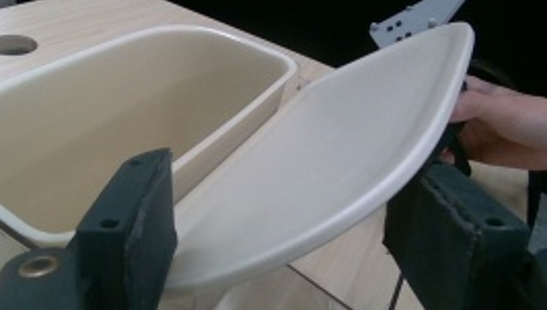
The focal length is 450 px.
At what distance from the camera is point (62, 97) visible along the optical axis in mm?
182

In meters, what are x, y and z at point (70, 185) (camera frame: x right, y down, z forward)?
(-0.094, 0.014, 0.199)

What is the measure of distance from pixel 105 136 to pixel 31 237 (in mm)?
108

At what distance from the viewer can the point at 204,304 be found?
0.262 metres

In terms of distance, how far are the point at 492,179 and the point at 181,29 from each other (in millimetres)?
350

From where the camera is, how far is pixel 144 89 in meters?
0.225

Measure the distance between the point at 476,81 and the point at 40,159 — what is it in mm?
326

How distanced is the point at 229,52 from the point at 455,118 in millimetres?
182

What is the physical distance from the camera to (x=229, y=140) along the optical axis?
0.572 ft

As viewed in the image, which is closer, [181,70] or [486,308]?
[486,308]

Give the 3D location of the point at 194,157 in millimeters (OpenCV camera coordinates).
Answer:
(-27, 1, 149)

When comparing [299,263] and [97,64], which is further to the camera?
[299,263]

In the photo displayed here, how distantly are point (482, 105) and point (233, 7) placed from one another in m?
0.753

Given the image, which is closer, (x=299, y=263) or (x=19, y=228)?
(x=19, y=228)

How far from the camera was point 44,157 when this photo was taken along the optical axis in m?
0.180

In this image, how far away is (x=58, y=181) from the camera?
0.191 meters

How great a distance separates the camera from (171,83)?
238mm

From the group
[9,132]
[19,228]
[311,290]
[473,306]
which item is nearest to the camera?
[473,306]

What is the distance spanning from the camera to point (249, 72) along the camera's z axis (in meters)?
0.235

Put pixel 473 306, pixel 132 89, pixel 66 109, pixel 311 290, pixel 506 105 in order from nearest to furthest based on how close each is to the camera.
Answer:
pixel 473 306, pixel 66 109, pixel 132 89, pixel 311 290, pixel 506 105

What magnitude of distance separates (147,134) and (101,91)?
42mm

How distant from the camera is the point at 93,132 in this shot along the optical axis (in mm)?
203

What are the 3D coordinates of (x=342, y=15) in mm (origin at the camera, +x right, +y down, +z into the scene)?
(130, -267, 865)
